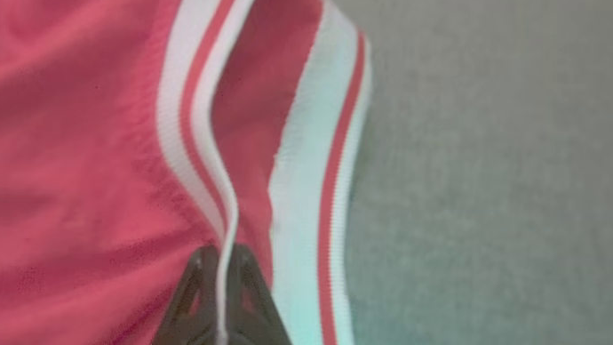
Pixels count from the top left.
How far does the point at column 599, row 36 lie from the point of view of this shot?
A. 0.211 metres B. 0.335 metres C. 0.845 metres D. 0.532 metres
Answer: A
I'm wondering how far the point at column 435, row 78 is from the point at column 289, row 160.
A. 0.164 metres B. 0.072 metres C. 0.047 metres D. 0.108 metres
Answer: B
Which one is more distant from the lens: the point at column 292, row 117 or the point at column 221, row 247?
A. the point at column 292, row 117 B. the point at column 221, row 247
Answer: A
I'd like the distance from the camera to the point at column 55, row 70.
A. 0.182 metres B. 0.096 metres
Answer: B
